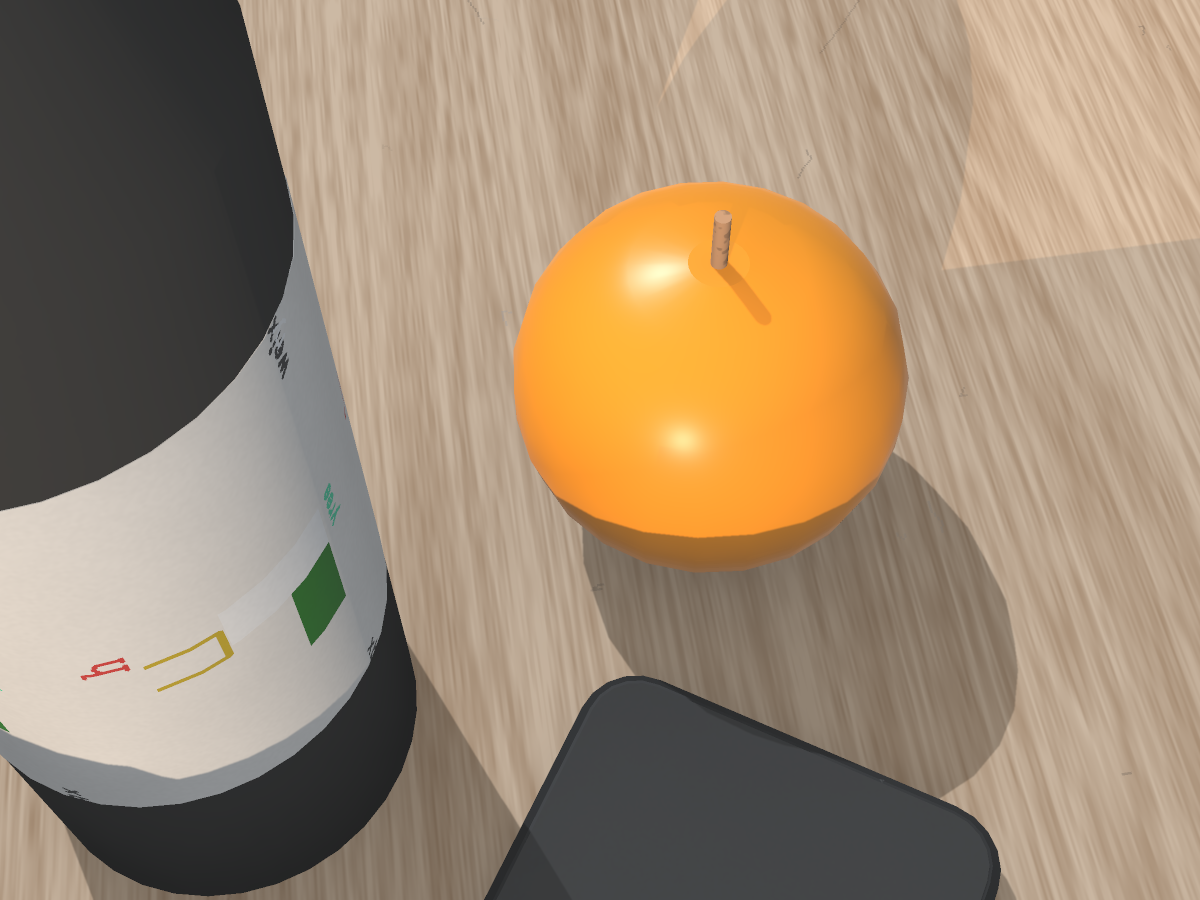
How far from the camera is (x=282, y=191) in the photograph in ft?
0.493

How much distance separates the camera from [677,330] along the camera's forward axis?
221mm

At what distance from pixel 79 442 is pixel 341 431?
0.159 feet

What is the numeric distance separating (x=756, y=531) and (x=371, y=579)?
5.9 cm

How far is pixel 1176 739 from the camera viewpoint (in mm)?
247

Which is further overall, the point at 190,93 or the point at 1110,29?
the point at 1110,29

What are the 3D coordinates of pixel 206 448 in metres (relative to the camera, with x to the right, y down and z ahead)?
(-0.038, 0.000, 0.147)

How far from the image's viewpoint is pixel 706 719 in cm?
24.1

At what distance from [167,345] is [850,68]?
227mm

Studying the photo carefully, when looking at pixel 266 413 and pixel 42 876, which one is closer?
pixel 266 413

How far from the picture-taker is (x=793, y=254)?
8.98 inches

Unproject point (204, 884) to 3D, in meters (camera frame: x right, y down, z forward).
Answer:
(-0.059, 0.065, 0.230)

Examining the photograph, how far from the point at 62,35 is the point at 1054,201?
0.770ft

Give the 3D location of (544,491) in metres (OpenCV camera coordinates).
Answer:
(-0.010, 0.007, 0.273)

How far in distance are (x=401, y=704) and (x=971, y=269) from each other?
0.141 metres

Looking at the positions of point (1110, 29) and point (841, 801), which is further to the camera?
point (1110, 29)

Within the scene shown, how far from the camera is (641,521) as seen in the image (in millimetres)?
231

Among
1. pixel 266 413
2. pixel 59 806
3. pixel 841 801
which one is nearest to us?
pixel 266 413

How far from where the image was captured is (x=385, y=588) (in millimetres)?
216

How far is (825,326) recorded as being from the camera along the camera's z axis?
0.224 meters

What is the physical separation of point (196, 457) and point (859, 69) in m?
0.220

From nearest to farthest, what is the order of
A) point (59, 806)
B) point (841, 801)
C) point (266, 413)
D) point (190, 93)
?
point (190, 93), point (266, 413), point (59, 806), point (841, 801)

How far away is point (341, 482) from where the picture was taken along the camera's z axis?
18.2cm
